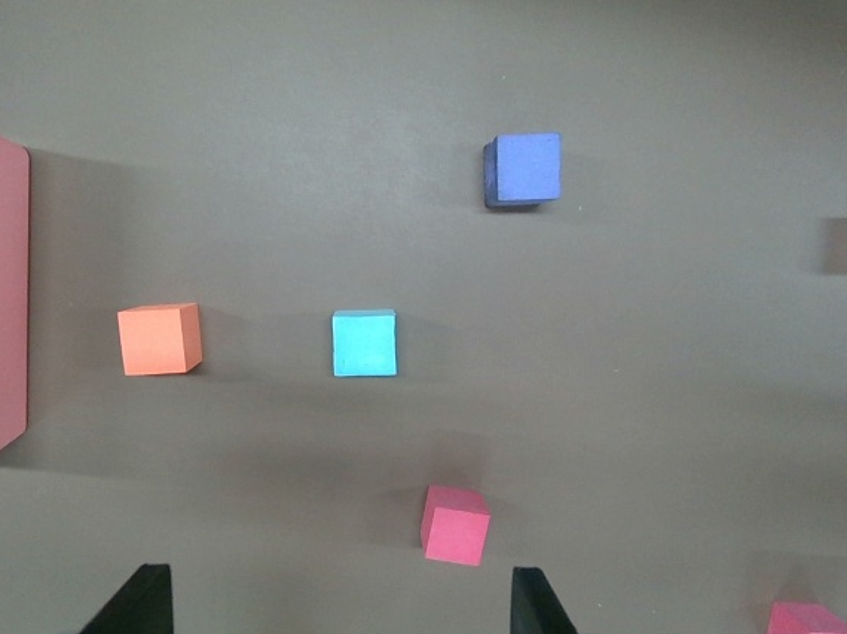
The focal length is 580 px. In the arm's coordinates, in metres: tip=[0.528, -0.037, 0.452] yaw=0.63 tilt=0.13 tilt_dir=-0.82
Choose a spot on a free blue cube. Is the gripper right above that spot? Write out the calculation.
Free blue cube: pixel (364, 333)
Where the gripper would land: (363, 338)
Gap right in the image ~ 0.002 m
Gap up in the image ~ 0.006 m
Image right, in the arm's axes = (cos(yaw), sin(yaw)) = (cos(0.63), sin(0.63)) = (0.808, 0.589)
Image up, in the arm's axes = (-sin(yaw), cos(yaw)) = (-0.589, 0.808)
Move = gap right * image right + gap up * image up = 0.002 * (0.808, 0.589) + 0.006 * (-0.589, 0.808) = (-0.002, 0.006) m
New position = tip + move = (0.528, -0.037) + (-0.002, 0.006) = (0.526, -0.031) m
Length of the move = sqrt((-0.002)**2 + 0.006**2) = 0.006 m
Lined up (within 0.02 m)? 0.006 < 0.02, so yes
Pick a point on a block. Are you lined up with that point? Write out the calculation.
Block: pixel (159, 334)
Where the gripper would land: (363, 338)
Gap right in the image ~ -0.195 m
Gap up in the image ~ 0.010 m
Image right, in the arm's axes = (cos(yaw), sin(yaw)) = (cos(0.63), sin(0.63)) = (0.808, 0.589)
Image up, in the arm's axes = (-sin(yaw), cos(yaw)) = (-0.589, 0.808)
Move = gap right * image right + gap up * image up = -0.195 * (0.808, 0.589) + 0.010 * (-0.589, 0.808) = (-0.163, -0.107) m
New position = tip + move = (0.528, -0.037) + (-0.163, -0.107) = (0.365, -0.144) m
Length of the move = sqrt((-0.163)**2 + (-0.107)**2) = 0.195 m
Lined up (within 0.02 m)? 0.195 >= 0.02, so no
